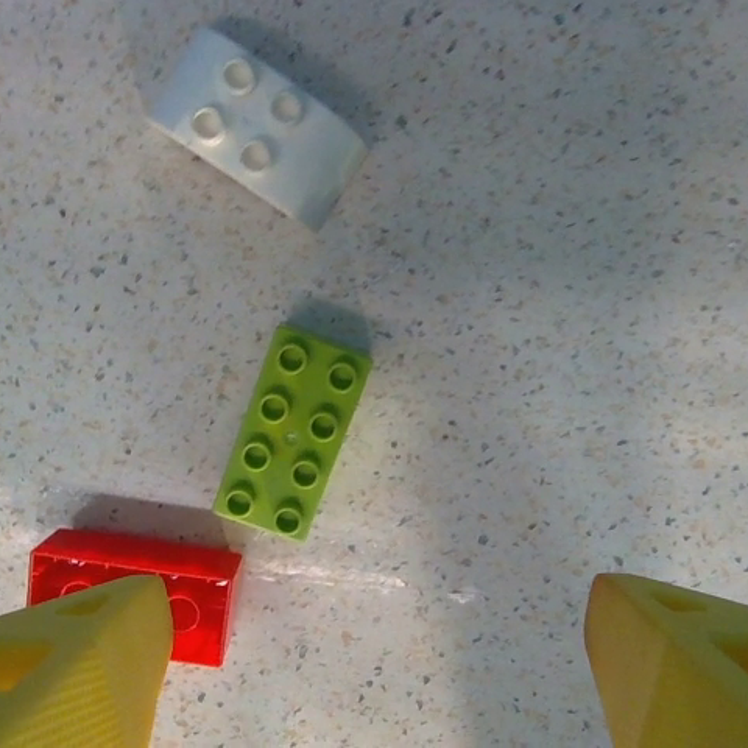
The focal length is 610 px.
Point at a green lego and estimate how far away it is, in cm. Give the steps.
Position in the image: (312, 381)
Edges: (256, 526), (325, 342)
Apparent size = sqrt((325 - 256)^2 + (526 - 342)^2) = 197 px
Physical size: about 6.2 cm
Depth = focal length * physical size / apparent size = 610 * 6.2 / 197 = 19.2 cm
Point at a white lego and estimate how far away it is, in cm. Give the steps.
Position in the image: (226, 105)
Edges: (175, 71), (344, 185)
Apparent size = sqrt((344 - 175)^2 + (185 - 71)^2) = 204 px
Physical size: about 5.9 cm
Depth = focal length * physical size / apparent size = 610 * 5.9 / 204 = 17.6 cm
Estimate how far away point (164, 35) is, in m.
0.189
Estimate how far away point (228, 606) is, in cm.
19.3
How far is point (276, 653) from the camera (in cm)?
22.1
